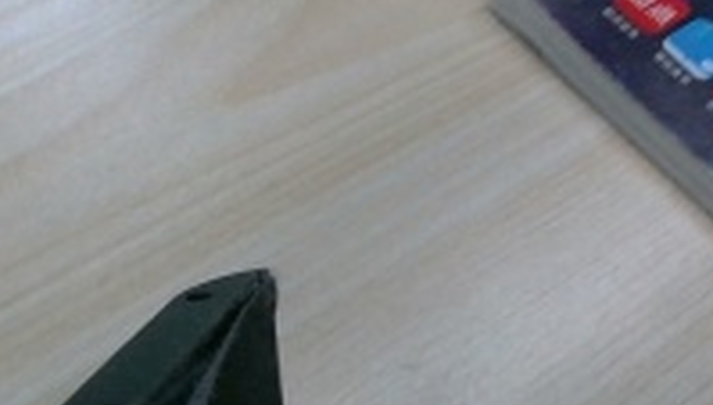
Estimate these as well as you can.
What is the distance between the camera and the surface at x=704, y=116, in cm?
approximately 14.2 centimeters

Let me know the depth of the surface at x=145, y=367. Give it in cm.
approximately 7.6 centimeters

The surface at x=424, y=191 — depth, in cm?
approximately 15.0 centimeters

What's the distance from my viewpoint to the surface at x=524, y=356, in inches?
approximately 5.1 inches

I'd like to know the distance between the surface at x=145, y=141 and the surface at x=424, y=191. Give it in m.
approximately 0.057 meters

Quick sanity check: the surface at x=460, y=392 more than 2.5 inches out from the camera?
yes

